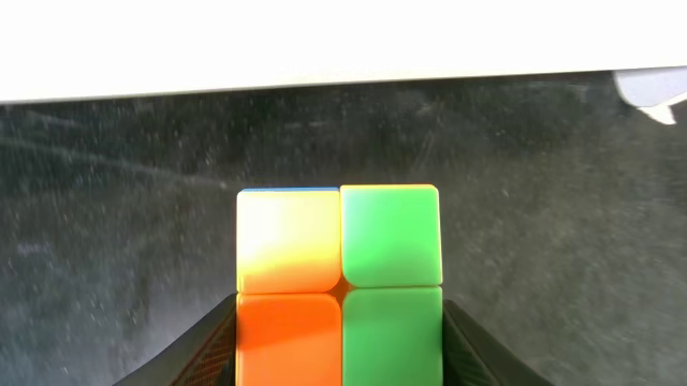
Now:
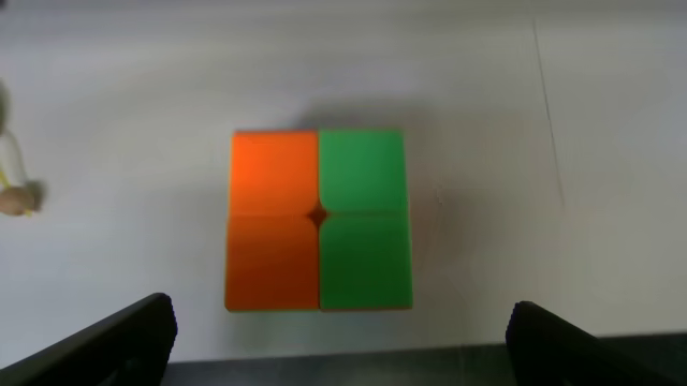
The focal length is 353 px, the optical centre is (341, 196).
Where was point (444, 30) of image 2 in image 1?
out of view
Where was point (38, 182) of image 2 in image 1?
out of view
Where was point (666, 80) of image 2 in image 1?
out of view
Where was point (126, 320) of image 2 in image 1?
on the gripper
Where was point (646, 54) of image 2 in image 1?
out of view
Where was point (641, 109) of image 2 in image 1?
out of view
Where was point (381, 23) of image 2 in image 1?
out of view
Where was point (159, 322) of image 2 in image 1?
on the gripper
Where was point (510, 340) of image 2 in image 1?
on the gripper
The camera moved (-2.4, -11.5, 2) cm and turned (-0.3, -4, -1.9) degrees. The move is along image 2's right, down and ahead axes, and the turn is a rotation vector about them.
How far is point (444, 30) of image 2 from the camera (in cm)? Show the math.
Same point in image 1: out of view, so can't triangulate
Depth ~ 27.3 cm
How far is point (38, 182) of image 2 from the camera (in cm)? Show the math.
Same point in image 1: out of view, so can't triangulate
Depth ~ 24.4 cm
